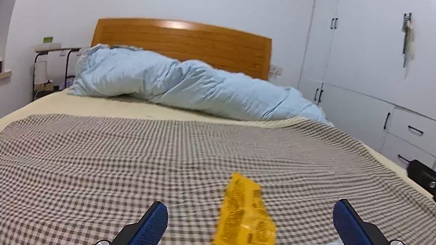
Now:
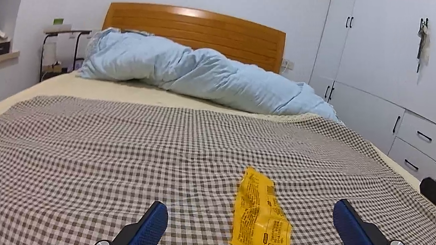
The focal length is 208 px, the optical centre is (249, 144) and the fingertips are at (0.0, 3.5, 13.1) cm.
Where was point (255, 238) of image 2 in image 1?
[239, 238]
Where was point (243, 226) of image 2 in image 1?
[227, 227]
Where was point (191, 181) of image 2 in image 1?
[180, 189]
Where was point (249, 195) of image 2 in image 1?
[235, 199]
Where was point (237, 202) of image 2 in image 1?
[224, 206]
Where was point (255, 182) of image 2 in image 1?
[241, 186]
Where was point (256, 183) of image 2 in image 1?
[242, 187]
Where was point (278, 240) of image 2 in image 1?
[262, 239]
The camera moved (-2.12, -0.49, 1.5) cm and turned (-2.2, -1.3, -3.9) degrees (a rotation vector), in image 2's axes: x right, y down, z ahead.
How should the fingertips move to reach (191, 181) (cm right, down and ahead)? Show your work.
Match in image 1: (180, 189)
Lens distortion: small
Without the rotation = (180, 189) rotated by (2.2, 1.3, 3.9) degrees = (183, 176)
Disparity in x = 183 - 191 = -8 px, too small to triangulate
Depth ≈ 34.7 cm
Right of the camera ≈ -10.1 cm
Down from the camera ≈ 6.4 cm
Offset = (right, down, depth) - fingertips = (-10.1, 6.4, 34.7) - (0.0, 3.5, 13.1) = (-10.1, 2.9, 21.6) cm
Is that point where the fingertips would close? no
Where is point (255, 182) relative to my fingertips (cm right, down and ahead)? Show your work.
Match in image 1: (241, 186)
Lens distortion: small
Without the rotation = (241, 186) rotated by (2.2, 1.3, 3.9) degrees = (243, 177)
Disparity in x = 243 - 255 = -12 px
Pixels from centre = 243 - 249 = -6 px
Depth = (focal length × move right - pixels from centre × move ahead) / disparity = (208 × (-2.12) - (-6) × 1.5) / (-12) = (-440.96 - (-9)) / (-12) = -431.96 / (-12) = 36.0 cm
Right of the camera = (x - centre x) × depth / focal length = (255 - 249) × 36.0 / 208 = 1.0 cm
Down from the camera = (y - centre y) × depth / focal length = (182 - 144) × 36.0 / 208 = 6.6 cm
Offset = (right, down, depth) - fingertips = (1.0, 6.6, 36.0) - (0.0, 3.5, 13.1) = (1.0, 3.1, 22.9) cm
Is that point where the fingertips would close? no
